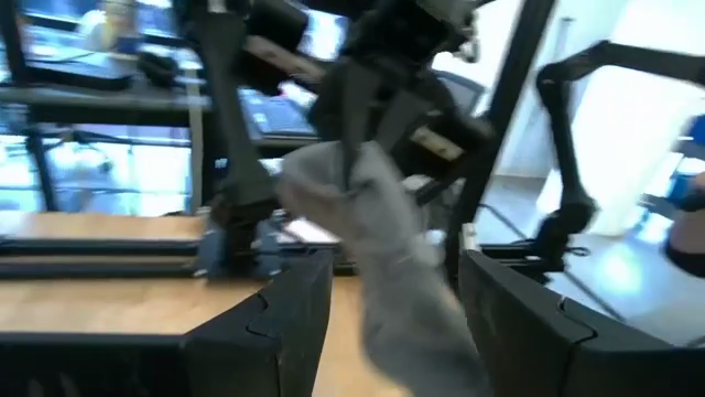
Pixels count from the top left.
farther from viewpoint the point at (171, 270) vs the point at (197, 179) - The point at (197, 179).
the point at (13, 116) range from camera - 0.704 m.
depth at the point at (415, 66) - 0.245 m.
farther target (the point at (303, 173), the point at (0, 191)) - The point at (0, 191).
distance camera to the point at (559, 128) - 0.635 m.
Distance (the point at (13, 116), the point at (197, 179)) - 0.358 m.
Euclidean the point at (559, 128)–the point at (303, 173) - 0.589 m.
